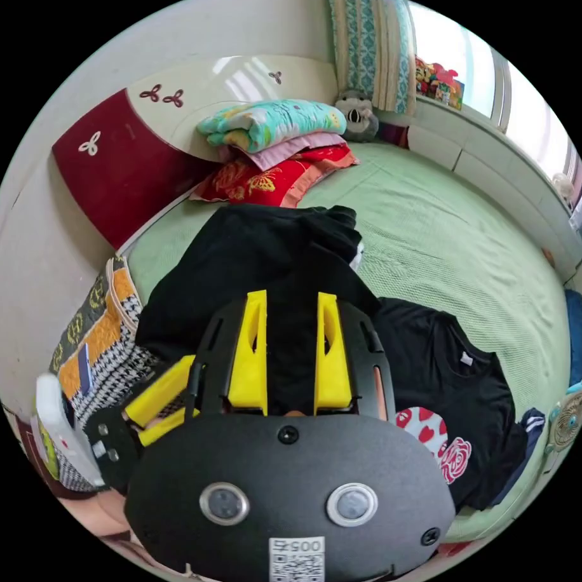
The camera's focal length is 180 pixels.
- How far is point (302, 182) from me, looking through this camera?
1) 47 in 2) 23 in
- 2)
- What's the distance to point (288, 282) from the camera position?
1) 20 in 2) 11 in
- 2)
- What's the distance to point (376, 157) from the camera position?
1) 31 in 2) 66 in 3) 15 in 4) 137 in
- 1)
- how far is point (302, 182) from point (177, 354) in real life
1) 25 in 2) 6 in 3) 12 in
- 1)
- Estimate the distance from the camera to point (187, 191).
1) 25 in 2) 41 in
- 1)
- Camera-to-point (244, 217) range?
1) 5 in 2) 12 in 3) 8 in 4) 3 in
- 2)
- distance point (288, 282) and point (187, 191)
1) 28 in 2) 18 in
- 1)
